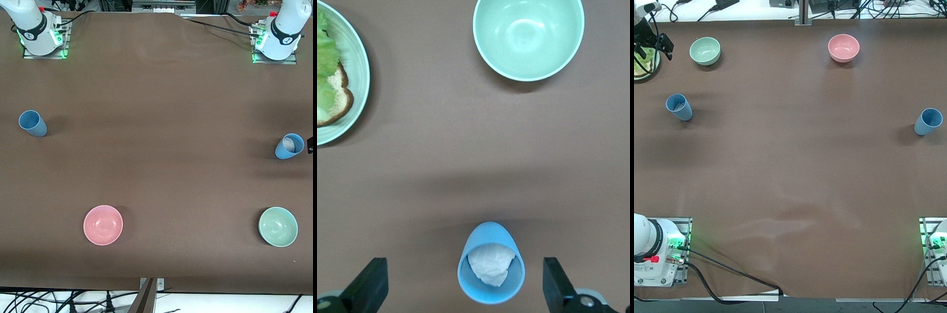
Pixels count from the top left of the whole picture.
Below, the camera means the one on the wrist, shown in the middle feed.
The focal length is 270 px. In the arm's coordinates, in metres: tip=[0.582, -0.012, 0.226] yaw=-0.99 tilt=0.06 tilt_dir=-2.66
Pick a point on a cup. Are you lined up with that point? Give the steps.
Cup: pixel (489, 237)
Where the gripper would land: (476, 182)
Offset right in the image ≈ 0.016 m
Offset up in the image ≈ -0.051 m
Image right, in the arm's axes = (cos(yaw), sin(yaw)) = (cos(-0.99), sin(-0.99)) = (0.549, -0.836)
Image up, in the arm's axes = (-sin(yaw), cos(yaw)) = (0.836, 0.549)
Move = offset right × image right + offset up × image up = 0.016 × (0.549, -0.836) + (-0.051) × (0.836, 0.549) = (-0.034, -0.041) m
New position = tip + move = (0.582, -0.012) + (-0.034, -0.041) = (0.548, -0.053) m
Length of the move = √((-0.034)² + (-0.041)²) = 0.053 m
Lined up (within 0.02 m)? 0.053 ≥ 0.02, so no
